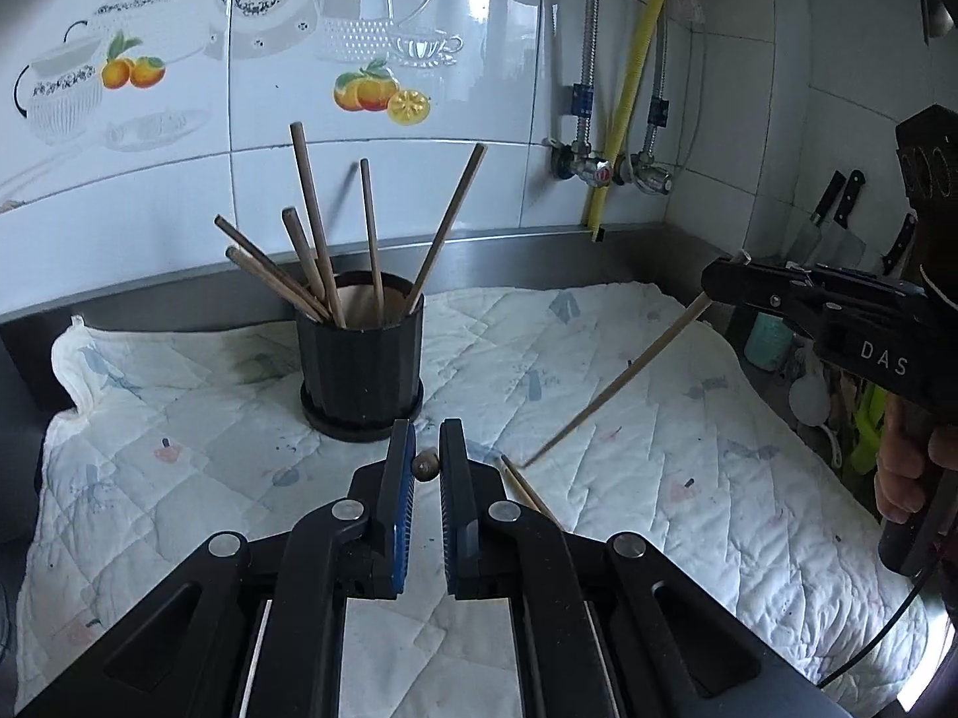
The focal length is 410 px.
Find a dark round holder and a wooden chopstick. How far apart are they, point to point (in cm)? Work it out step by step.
Dark round holder: at (362, 383), depth ≈ 30.6 cm
Wooden chopstick: at (296, 126), depth ≈ 19.5 cm
Gap across the image ≈ 15.5 cm
Depth gap = 30.6 - 19.5 = 11.1 cm
Total distance = sqrt(gap across the image^2 + depth gap^2) = sqrt(15.5^2 + 11.1^2) = 19.1 cm
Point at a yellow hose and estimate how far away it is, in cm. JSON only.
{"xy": [640, 46], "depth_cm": 35.3}
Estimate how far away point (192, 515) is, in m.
0.24
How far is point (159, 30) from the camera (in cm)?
22.2
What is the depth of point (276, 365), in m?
0.39
